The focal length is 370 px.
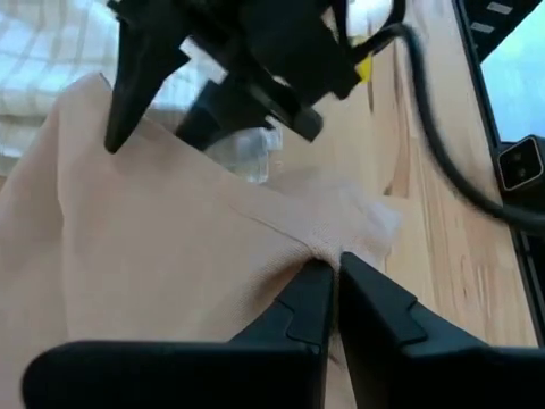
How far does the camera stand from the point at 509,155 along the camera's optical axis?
36.3 centimetres

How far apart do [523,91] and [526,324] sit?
174.5 centimetres

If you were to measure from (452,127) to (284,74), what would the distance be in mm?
296

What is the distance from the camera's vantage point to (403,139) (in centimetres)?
37.3

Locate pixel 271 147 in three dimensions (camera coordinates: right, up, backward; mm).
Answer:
(0, 51, -326)

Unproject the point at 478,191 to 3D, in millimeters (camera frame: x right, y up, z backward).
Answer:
(212, 13, -367)

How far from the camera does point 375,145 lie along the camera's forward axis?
360 millimetres

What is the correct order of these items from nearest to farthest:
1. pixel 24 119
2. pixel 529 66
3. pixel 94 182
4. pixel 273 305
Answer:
pixel 273 305 → pixel 94 182 → pixel 24 119 → pixel 529 66

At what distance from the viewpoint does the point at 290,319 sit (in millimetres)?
65

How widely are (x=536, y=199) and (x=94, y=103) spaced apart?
0.38 metres

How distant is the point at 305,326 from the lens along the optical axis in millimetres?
63

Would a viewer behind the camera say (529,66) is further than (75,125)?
Yes

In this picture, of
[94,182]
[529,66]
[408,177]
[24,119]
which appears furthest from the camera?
[529,66]

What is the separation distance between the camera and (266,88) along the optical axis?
225mm

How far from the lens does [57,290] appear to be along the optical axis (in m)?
0.25

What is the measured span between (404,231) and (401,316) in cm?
27.9

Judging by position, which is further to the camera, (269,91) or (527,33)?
(527,33)

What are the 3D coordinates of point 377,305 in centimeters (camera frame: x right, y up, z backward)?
(2.0, -1.9, -7.0)

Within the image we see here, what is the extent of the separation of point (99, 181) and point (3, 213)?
87 millimetres

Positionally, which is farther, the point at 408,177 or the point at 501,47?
the point at 501,47

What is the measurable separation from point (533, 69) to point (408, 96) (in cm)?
182.7

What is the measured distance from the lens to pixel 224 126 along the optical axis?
0.778 feet

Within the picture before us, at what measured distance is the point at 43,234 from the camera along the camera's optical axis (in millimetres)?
251
